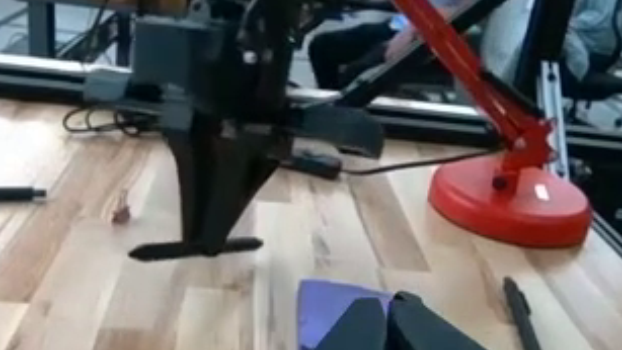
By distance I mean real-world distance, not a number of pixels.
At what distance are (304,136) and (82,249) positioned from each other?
0.181 meters

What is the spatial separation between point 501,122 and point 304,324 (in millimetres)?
270

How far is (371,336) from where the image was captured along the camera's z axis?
86mm

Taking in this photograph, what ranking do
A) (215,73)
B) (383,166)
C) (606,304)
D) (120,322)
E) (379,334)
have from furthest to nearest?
(383,166), (606,304), (120,322), (215,73), (379,334)

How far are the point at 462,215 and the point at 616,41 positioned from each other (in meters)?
3.102

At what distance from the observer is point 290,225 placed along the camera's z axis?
0.527 meters

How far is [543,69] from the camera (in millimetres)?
743

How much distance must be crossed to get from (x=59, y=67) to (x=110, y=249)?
419 mm

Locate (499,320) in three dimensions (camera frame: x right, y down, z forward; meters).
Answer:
(0.128, 0.099, 0.435)

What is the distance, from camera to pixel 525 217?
0.548 meters

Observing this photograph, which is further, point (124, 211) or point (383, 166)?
point (383, 166)

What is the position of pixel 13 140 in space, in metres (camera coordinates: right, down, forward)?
(-0.276, -0.031, 0.620)

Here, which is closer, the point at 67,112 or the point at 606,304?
the point at 606,304

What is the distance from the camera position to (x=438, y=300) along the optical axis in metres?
0.448

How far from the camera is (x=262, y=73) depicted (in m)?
0.361

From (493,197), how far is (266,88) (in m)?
0.282

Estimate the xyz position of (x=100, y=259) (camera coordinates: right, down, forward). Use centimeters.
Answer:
(-14.2, 5.8, 44.6)

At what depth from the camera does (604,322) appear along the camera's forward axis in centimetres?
44.9

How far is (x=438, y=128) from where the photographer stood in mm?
769

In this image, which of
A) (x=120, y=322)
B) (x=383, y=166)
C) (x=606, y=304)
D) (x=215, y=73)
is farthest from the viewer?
(x=383, y=166)

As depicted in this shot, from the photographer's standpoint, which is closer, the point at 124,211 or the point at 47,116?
the point at 124,211

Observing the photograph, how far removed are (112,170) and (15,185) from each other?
82mm

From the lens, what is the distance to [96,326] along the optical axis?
377 millimetres
